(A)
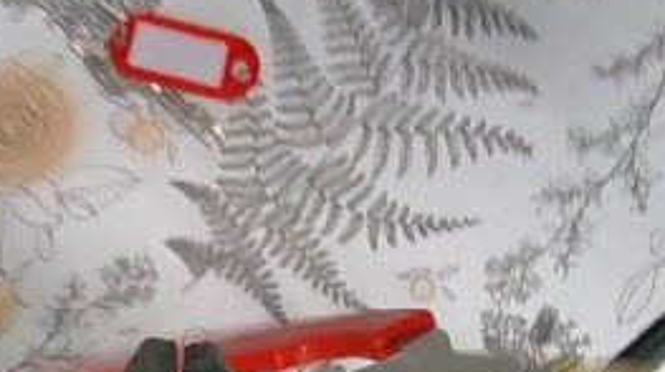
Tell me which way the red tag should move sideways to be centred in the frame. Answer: Right
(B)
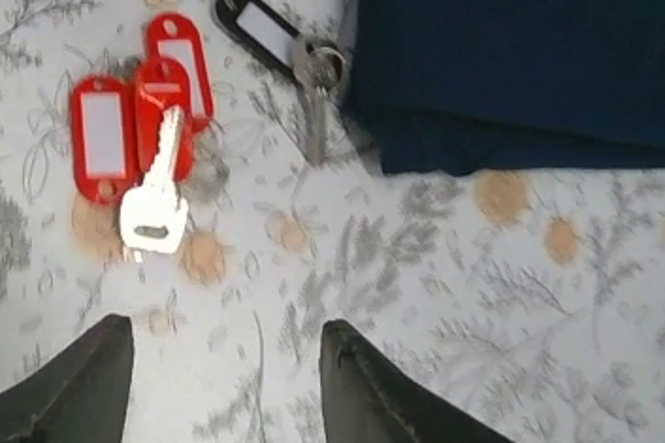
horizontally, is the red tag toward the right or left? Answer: Left
